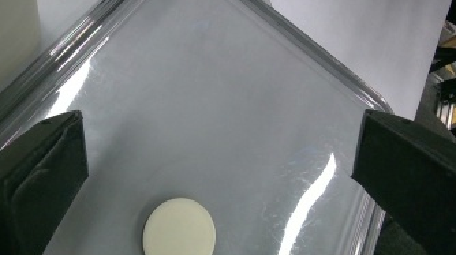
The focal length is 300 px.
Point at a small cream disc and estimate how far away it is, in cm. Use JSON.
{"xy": [179, 228], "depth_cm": 13.9}
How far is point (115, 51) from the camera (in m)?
0.158
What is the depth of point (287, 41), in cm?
19.8
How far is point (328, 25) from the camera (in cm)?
21.6
